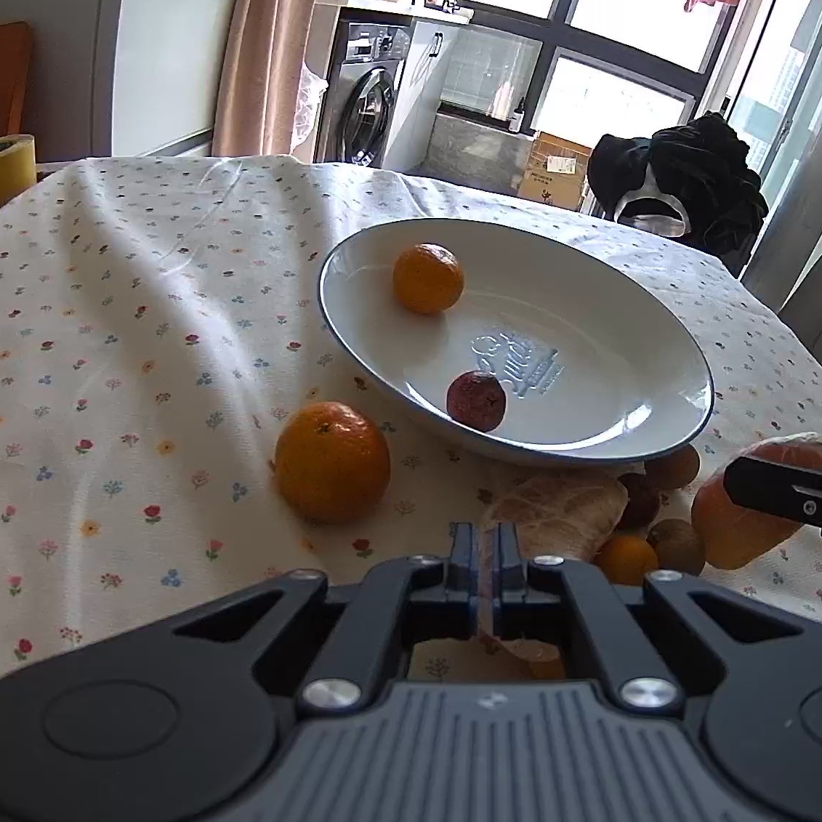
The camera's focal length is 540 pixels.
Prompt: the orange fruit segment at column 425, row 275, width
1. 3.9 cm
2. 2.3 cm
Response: 1.

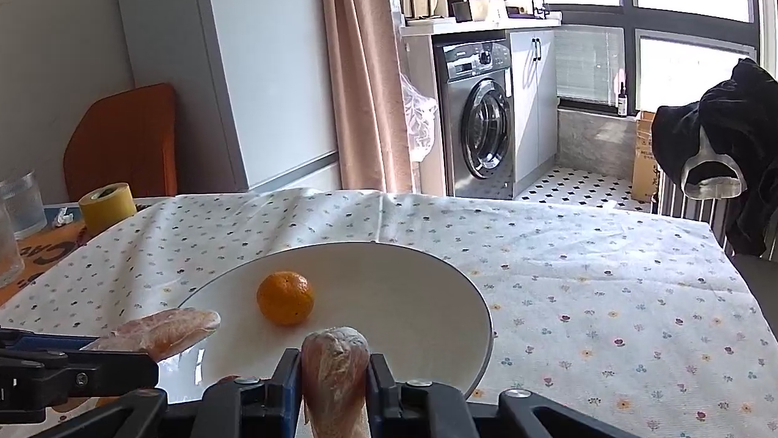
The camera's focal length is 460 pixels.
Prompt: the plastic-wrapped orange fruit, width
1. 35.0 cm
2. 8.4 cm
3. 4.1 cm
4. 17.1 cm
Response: 3.

